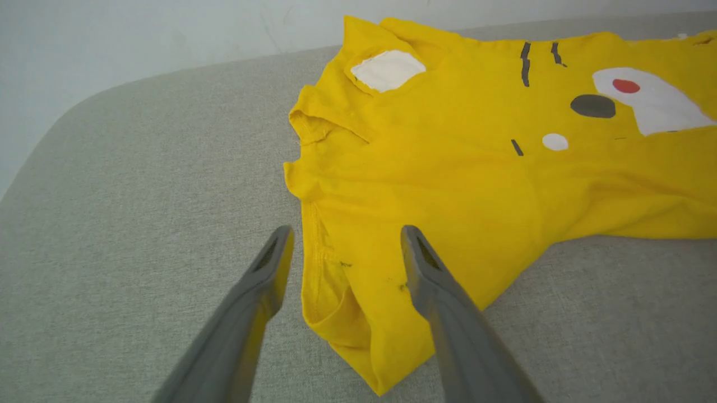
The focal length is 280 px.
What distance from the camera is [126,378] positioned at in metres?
0.151

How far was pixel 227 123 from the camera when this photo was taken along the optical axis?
258 mm

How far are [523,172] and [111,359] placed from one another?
0.271 metres

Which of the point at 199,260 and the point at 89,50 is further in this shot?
the point at 89,50

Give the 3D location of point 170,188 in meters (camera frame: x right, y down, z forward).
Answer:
(-0.150, -0.011, 0.218)

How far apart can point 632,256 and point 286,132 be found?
25.6 centimetres

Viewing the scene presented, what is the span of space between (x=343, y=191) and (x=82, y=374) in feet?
0.614

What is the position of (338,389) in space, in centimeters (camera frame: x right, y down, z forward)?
(-1.0, 9.6, 14.3)

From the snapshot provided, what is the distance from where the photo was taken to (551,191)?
16.2 centimetres

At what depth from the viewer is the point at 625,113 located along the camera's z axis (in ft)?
0.679

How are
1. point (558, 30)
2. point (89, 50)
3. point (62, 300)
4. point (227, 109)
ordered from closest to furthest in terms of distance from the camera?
point (62, 300)
point (227, 109)
point (558, 30)
point (89, 50)

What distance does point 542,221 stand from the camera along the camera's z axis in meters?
0.148

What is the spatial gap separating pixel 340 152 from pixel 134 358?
18.2cm

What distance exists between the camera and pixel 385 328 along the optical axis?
0.127m

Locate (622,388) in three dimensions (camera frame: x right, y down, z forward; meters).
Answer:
(0.135, 0.096, 0.135)

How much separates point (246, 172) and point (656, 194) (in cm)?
27.8

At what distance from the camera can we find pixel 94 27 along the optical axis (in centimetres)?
39.2

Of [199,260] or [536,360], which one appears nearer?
[536,360]

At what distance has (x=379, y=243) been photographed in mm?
152

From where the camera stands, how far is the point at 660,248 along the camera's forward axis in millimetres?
160

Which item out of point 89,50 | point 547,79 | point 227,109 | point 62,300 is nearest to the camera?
point 62,300

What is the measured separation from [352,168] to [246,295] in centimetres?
13.4

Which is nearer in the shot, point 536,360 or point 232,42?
point 536,360
